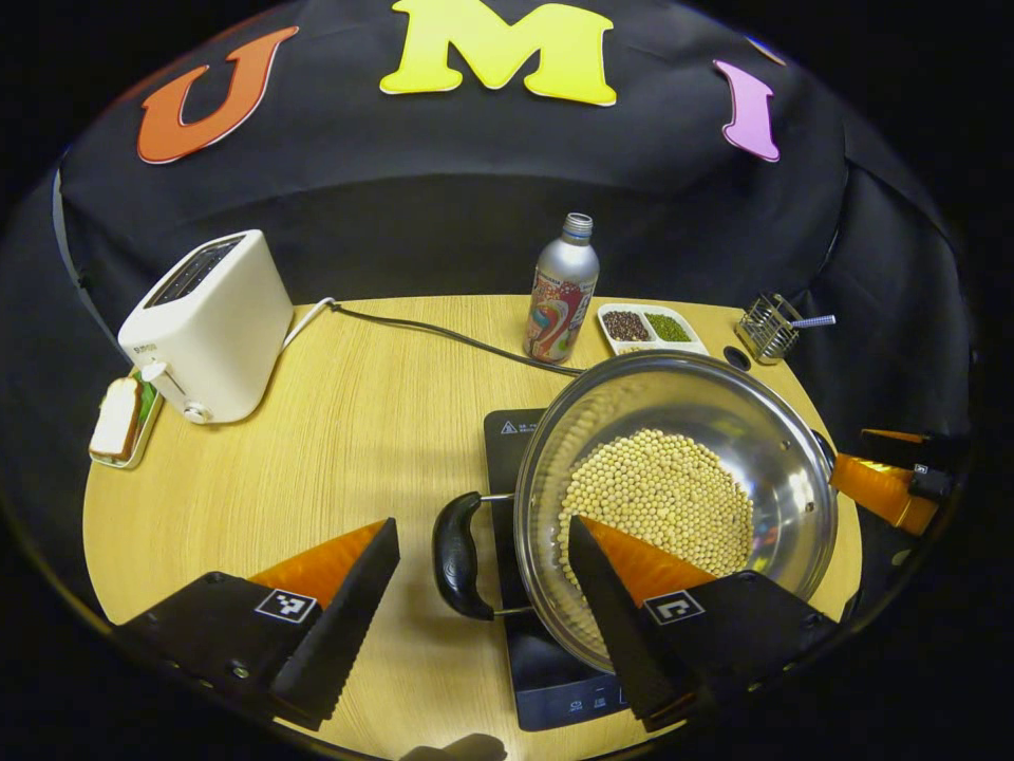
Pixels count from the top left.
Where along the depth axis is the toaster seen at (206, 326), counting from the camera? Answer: 8.6 in
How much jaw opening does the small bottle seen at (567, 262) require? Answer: 2.3 in
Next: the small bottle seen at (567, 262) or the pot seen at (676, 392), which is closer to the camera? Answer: the pot
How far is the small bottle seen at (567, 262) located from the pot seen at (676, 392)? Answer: 6.5 in
